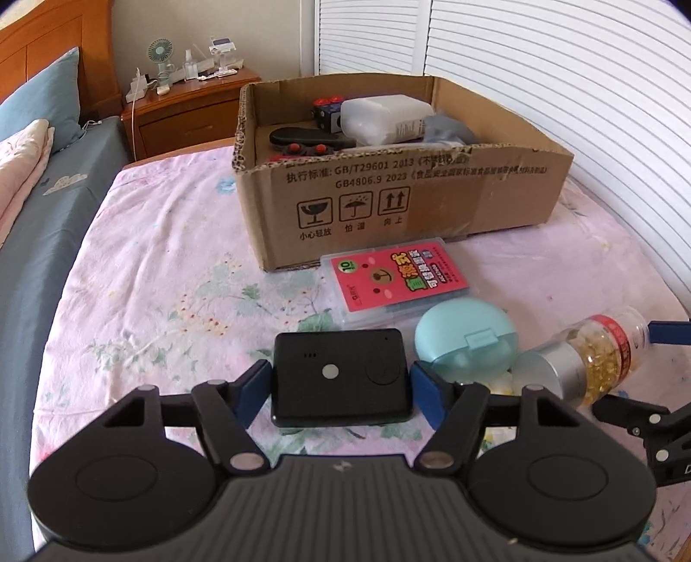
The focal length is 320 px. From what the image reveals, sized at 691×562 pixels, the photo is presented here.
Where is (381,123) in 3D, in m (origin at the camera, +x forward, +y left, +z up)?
(0.280, -0.038, 0.160)

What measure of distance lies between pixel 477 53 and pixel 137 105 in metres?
0.984

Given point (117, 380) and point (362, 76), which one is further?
point (362, 76)

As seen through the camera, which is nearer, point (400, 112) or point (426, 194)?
point (426, 194)

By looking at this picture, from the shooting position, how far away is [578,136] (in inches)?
14.51

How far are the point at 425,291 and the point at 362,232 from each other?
0.054 metres

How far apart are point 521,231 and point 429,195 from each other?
113 millimetres

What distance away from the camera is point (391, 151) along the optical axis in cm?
16.0

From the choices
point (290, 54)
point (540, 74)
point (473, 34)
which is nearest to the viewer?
point (540, 74)

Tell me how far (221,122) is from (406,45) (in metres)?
0.629

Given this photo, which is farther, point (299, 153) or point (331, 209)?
point (299, 153)

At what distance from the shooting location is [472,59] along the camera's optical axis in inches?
19.29

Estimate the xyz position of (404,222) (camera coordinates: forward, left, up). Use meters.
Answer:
(0.202, -0.040, 0.043)

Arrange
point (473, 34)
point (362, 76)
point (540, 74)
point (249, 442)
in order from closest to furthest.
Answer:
point (249, 442)
point (362, 76)
point (540, 74)
point (473, 34)

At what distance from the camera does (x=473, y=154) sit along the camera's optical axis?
17.3cm

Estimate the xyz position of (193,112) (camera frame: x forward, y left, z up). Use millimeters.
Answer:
(834, 472, 566)

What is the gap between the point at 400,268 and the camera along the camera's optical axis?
0.639ft

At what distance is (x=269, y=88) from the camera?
1.025 feet

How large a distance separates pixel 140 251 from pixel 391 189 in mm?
196

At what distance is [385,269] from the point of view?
0.194m

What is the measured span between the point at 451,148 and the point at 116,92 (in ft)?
3.996

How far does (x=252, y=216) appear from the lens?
0.549 feet

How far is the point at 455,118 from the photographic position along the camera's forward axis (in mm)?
340
